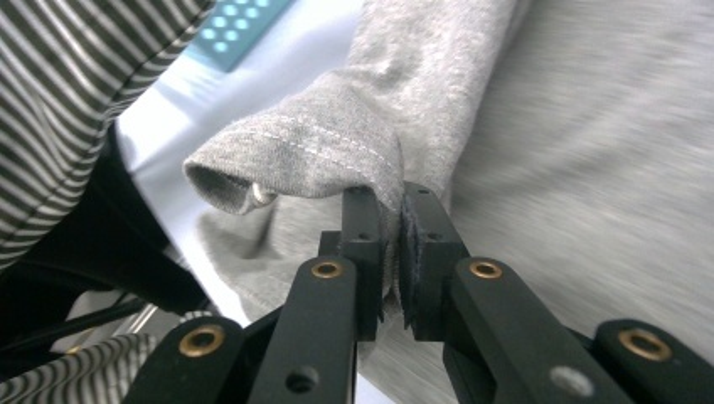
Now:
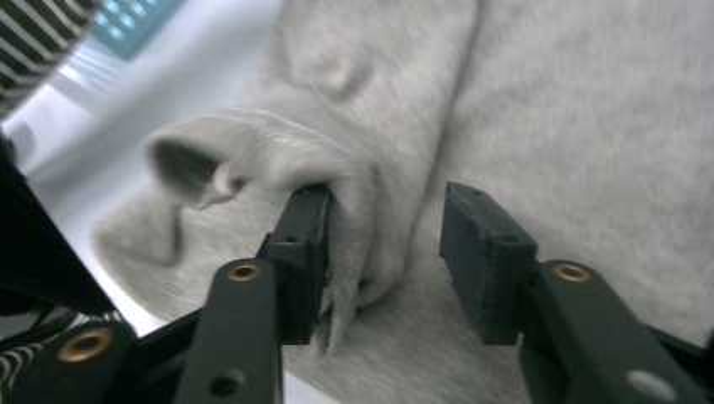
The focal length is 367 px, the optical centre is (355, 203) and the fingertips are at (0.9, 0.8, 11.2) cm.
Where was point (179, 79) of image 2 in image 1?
[270, 84]
